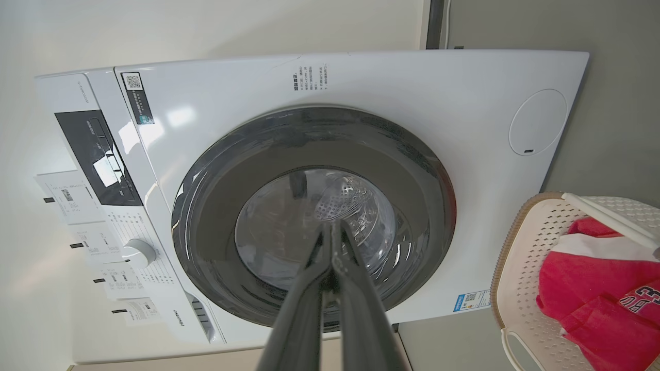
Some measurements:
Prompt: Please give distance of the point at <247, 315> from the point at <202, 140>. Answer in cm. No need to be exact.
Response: ~37 cm.

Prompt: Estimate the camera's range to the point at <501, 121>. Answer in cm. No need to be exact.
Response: ~39 cm.

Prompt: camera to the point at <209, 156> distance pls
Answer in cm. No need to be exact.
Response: ~34 cm.

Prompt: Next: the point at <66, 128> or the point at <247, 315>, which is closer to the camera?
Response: The point at <66, 128>.

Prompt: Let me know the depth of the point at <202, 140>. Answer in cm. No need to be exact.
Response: ~37 cm.

